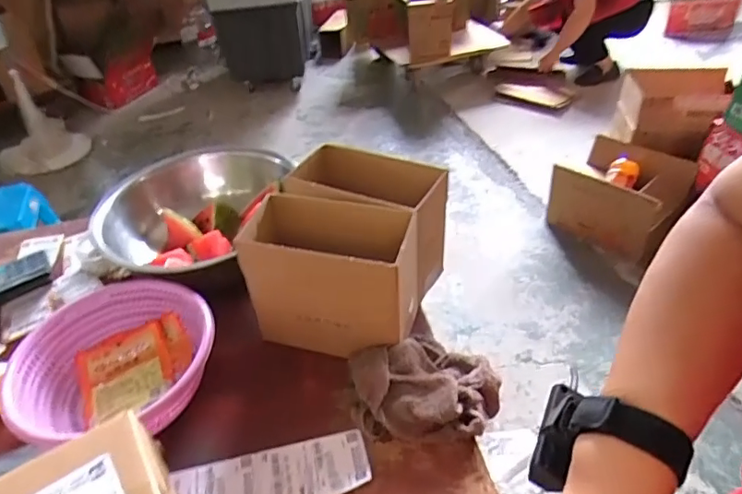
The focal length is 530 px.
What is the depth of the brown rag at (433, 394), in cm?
66.8
